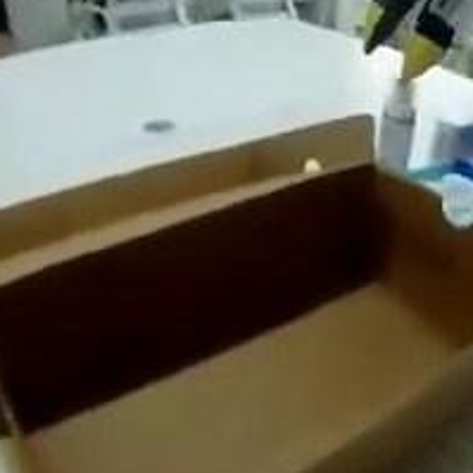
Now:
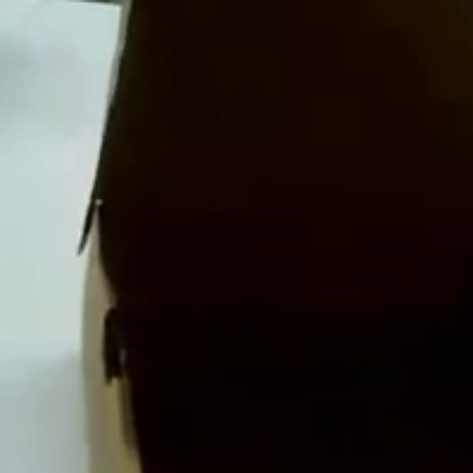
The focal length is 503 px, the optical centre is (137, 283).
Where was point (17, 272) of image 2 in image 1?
out of view
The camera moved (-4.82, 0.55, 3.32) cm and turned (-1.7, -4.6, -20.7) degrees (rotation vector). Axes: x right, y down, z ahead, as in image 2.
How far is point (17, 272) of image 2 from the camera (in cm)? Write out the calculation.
Match in image 1: out of view, so can't triangulate
Estimated depth: about 30.5 cm
